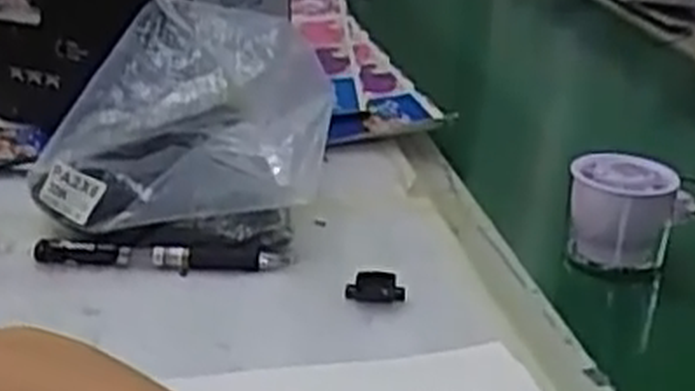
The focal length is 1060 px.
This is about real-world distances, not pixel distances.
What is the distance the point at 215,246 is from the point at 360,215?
0.335 feet

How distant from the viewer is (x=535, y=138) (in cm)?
114.2

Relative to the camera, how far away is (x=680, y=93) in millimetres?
1013

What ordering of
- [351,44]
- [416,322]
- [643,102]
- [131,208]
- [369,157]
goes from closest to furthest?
[416,322] → [131,208] → [369,157] → [351,44] → [643,102]

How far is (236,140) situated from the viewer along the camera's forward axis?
590mm

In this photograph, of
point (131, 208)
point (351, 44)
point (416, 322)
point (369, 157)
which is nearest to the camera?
point (416, 322)

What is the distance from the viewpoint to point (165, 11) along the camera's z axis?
1.972 feet

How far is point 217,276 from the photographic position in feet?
1.84

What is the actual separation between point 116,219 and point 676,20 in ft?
2.33

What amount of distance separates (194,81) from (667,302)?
1.007 ft

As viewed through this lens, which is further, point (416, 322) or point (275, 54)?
point (275, 54)

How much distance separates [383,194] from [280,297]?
0.13 meters

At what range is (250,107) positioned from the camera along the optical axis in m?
0.60

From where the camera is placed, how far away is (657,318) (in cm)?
64.5

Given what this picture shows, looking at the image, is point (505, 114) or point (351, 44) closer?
point (351, 44)

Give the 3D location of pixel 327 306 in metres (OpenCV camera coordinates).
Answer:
(-0.010, 0.056, 0.531)

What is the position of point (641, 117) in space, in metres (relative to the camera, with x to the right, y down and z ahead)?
(0.303, -0.080, 1.101)

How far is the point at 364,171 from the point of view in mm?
689

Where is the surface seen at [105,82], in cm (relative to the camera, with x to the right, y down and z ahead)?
(-13.3, -6.2, 57.7)

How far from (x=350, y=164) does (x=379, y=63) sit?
9.48 inches

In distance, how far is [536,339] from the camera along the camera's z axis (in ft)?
1.71

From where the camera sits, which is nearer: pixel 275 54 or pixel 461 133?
pixel 275 54

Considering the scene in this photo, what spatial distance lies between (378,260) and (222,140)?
0.365ft
